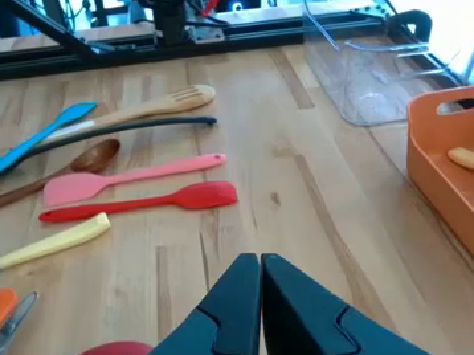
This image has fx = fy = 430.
Query: After rotating the frame by 180°, which direction from the pink spatula at <73, 187>, left or right, would you look to find the red spatula at <205, 194>?
Result: Left.
Query: Loading items starting from the right side of the image, is the pink spatula at <73, 187> loaded after or before the red spatula at <205, 194>?
Result: After.
